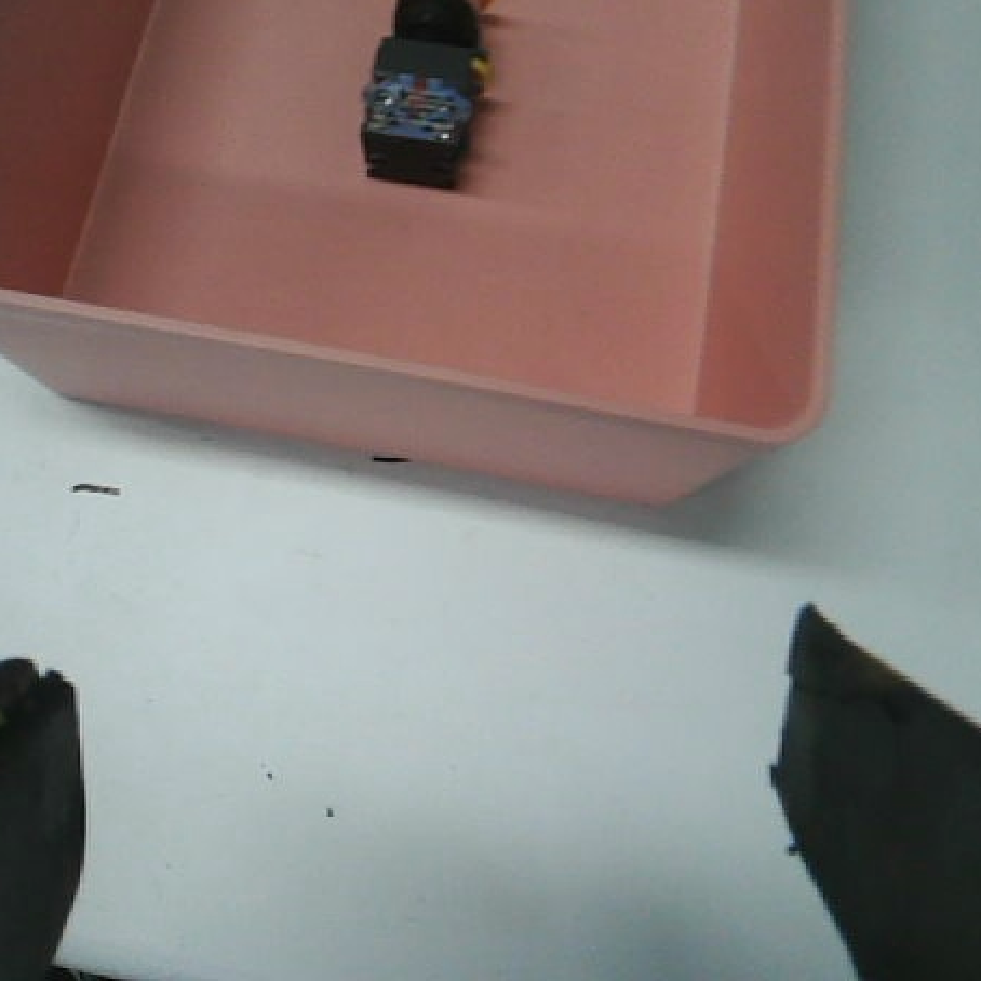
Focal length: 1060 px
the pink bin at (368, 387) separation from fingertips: 6in
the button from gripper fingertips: 11in
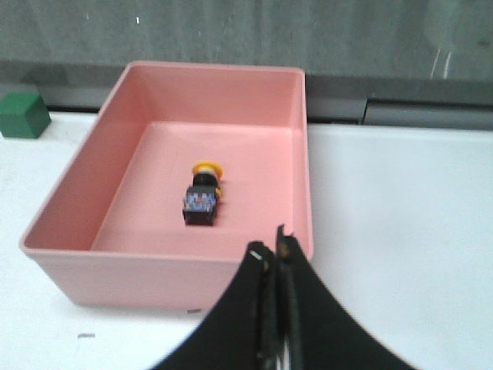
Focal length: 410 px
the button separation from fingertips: 14in
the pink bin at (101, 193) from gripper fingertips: 16in
